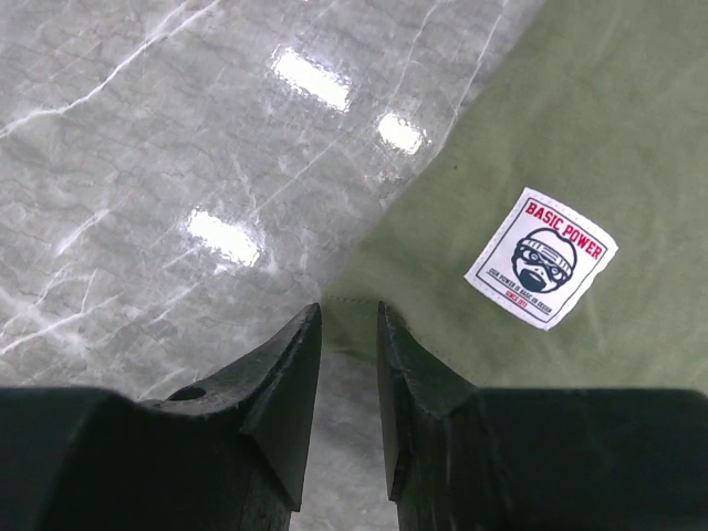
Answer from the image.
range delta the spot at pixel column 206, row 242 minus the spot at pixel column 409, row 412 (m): 0.098
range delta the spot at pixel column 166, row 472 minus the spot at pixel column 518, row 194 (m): -0.111
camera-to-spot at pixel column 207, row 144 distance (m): 0.157
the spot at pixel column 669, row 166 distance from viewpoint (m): 0.153
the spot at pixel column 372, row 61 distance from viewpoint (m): 0.152
